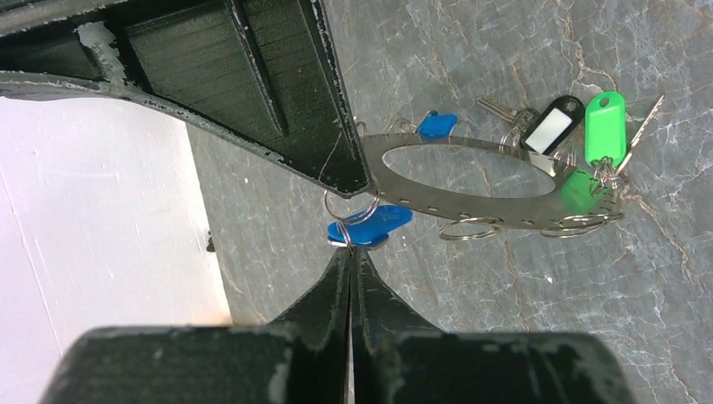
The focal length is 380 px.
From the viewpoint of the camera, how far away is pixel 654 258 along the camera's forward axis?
0.24 meters

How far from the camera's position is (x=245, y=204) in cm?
55.1

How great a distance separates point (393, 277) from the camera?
389 mm

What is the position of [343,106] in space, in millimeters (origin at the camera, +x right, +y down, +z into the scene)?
(-4, -32, 128)

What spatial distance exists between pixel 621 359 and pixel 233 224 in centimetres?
50.2

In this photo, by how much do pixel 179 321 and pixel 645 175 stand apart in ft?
2.19

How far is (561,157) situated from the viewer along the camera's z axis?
0.26 metres

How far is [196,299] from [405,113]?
1.723 ft

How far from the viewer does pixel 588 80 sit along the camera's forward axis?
23.7 centimetres

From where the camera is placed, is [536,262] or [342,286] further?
[536,262]

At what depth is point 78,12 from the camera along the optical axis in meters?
0.09

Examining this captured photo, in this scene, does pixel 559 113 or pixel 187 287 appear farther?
pixel 187 287

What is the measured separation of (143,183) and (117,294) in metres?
0.17

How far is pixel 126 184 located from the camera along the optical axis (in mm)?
582

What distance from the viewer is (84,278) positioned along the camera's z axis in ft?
1.78

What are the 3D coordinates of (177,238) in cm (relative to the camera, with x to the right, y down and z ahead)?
(-30.3, 6.1, 64.0)

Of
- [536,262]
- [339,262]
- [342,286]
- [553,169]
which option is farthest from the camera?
[536,262]

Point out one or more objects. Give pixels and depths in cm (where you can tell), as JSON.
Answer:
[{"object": "keyring", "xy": [504, 207]}, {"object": "blue-tagged key", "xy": [374, 226], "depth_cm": 15.9}]
